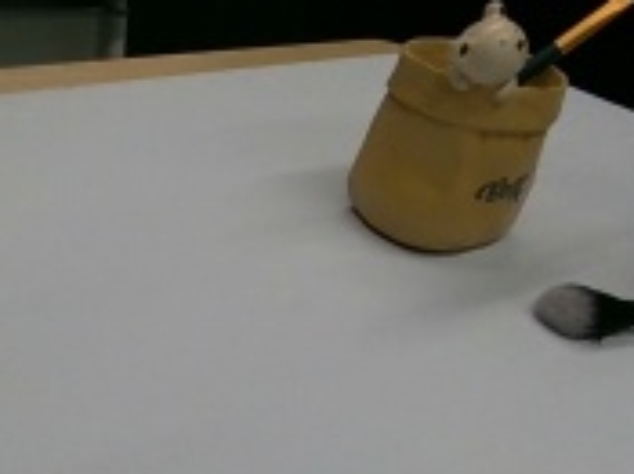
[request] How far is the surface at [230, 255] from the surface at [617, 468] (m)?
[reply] ~0.165 metres
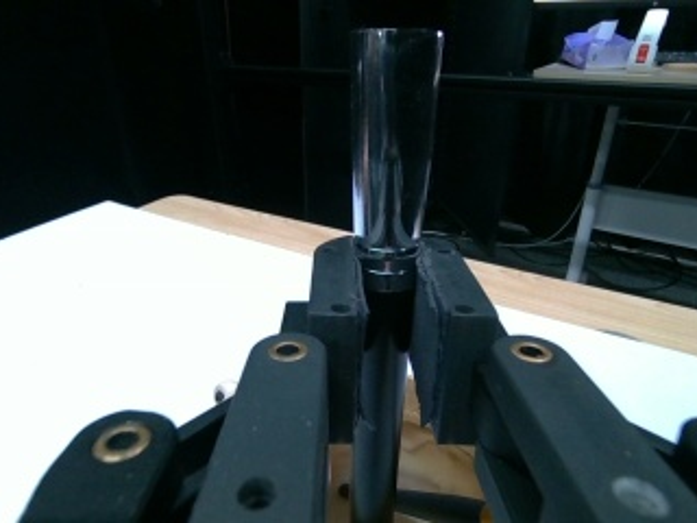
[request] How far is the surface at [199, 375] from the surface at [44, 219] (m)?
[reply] ~1.101 metres
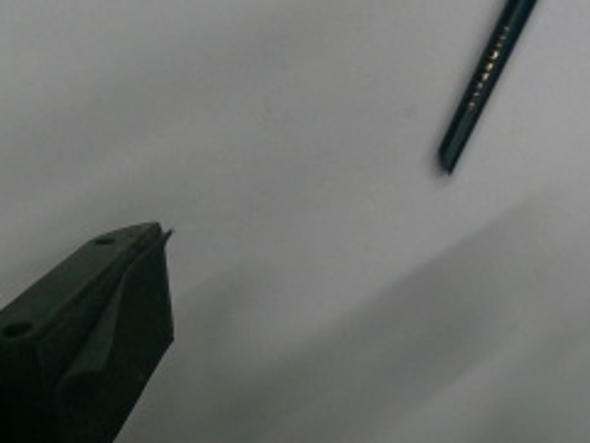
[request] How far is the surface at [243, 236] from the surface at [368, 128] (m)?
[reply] ~0.038 metres
